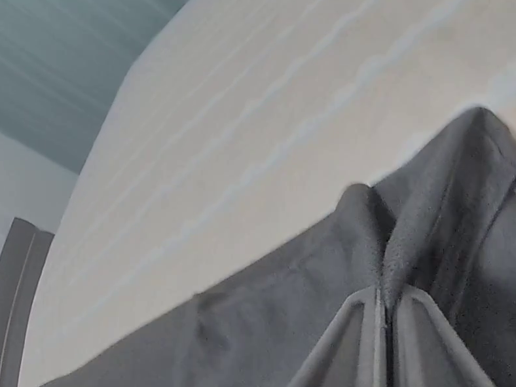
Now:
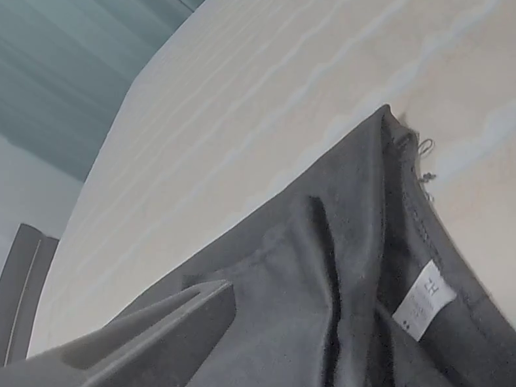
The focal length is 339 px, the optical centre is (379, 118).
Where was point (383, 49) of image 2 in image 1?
[469, 40]
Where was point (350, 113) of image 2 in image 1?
[434, 125]
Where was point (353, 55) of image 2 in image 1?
[423, 47]
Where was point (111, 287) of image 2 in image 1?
[107, 318]
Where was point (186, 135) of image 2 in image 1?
[191, 137]
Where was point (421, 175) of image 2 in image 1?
out of view
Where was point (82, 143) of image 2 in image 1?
[78, 133]
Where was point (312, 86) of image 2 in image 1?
[364, 85]
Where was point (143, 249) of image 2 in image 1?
[143, 279]
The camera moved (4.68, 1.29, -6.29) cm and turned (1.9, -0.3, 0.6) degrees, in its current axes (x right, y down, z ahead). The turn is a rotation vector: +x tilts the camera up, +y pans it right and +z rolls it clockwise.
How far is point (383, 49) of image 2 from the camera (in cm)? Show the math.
In image 1: (469, 40)
Lens distortion: small
Without the rotation = (469, 40) rotated by (-1.9, 0.3, -0.6) degrees = (469, 51)
Parallax in x = 469 - 383 = 86 px
Pixels from centre = 469 - 379 = 90 px
Depth = (focal length * move right - pixels from centre * move ahead) / parallax = (339 * 4.68 - 90 * (-6.29)) / 86 = (1586.52 - (-566.1)) / 86 = 2152.62 / 86 = 25.0 cm
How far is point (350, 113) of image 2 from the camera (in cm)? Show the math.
In image 1: (434, 125)
Lens distortion: small
Without the rotation = (434, 125) rotated by (-1.9, 0.3, -0.6) degrees = (436, 136)
Parallax in x = 436 - 350 = 86 px
Pixels from centre = 436 - 379 = 57 px
Depth = (focal length * move right - pixels from centre * move ahead) / parallax = (339 * 4.68 - 57 * (-6.29)) / 86 = (1586.52 - (-358.53)) / 86 = 1945.05 / 86 = 22.6 cm
